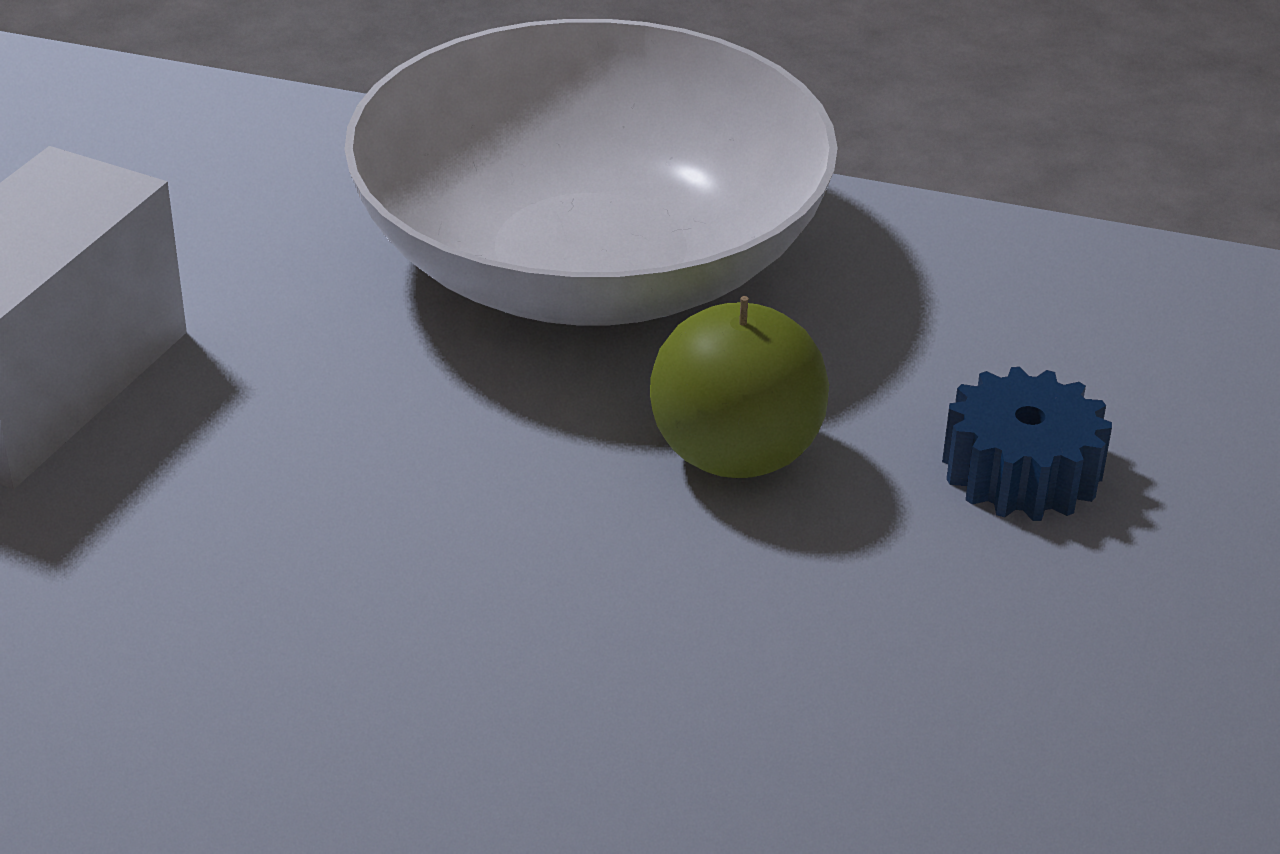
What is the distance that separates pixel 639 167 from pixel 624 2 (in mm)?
1446

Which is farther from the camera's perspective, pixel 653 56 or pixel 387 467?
pixel 653 56

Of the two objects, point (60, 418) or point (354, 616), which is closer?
point (354, 616)

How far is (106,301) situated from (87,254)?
24mm

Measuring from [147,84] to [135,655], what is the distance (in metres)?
0.351

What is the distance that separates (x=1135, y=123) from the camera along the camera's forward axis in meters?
2.173

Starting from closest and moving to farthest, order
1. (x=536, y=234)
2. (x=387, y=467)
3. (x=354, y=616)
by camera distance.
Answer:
(x=354, y=616) < (x=387, y=467) < (x=536, y=234)

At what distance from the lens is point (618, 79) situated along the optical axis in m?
0.939

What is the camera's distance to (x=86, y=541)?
76.0 centimetres

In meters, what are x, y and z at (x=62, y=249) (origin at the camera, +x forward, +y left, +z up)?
(0.777, 0.193, 0.059)

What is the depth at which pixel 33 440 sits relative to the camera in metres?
0.782

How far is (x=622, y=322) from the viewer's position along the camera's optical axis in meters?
0.831

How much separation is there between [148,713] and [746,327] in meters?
0.228

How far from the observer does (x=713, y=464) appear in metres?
0.770

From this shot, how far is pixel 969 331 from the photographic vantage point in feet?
2.825

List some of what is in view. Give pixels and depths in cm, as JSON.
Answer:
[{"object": "gear", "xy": [1026, 443], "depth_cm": 77.2}]

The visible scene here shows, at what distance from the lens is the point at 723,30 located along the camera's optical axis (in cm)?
229.9

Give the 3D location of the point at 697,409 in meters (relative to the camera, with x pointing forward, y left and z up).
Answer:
(0.759, -0.019, 0.006)
